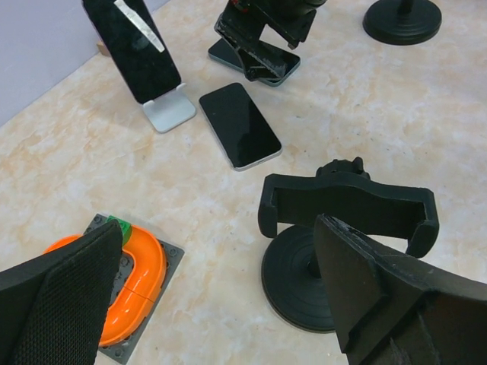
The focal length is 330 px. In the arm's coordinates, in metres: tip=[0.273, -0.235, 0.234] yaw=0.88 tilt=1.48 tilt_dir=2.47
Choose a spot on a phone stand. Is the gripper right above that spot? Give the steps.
Phone stand: pixel (170, 109)
Where the gripper would land: (262, 325)
Gap right in the image ≈ -0.114 m
Gap up in the image ≈ 0.303 m
Image right, in the arm's axes = (cos(yaw), sin(yaw)) = (cos(0.88), sin(0.88)) = (0.637, 0.771)
Image up, in the arm's axes = (-sin(yaw), cos(yaw)) = (-0.771, 0.637)
Move = gap right * image right + gap up * image up = -0.114 * (0.637, 0.771) + 0.303 * (-0.771, 0.637) = (-0.306, 0.105) m
New position = tip + move = (0.273, -0.235) + (-0.306, 0.105) = (-0.033, -0.130) m
Distance to move = sqrt((-0.306)^2 + 0.105^2) = 0.324 m
Lined up (within 0.02 m)? 0.324 >= 0.02, so no
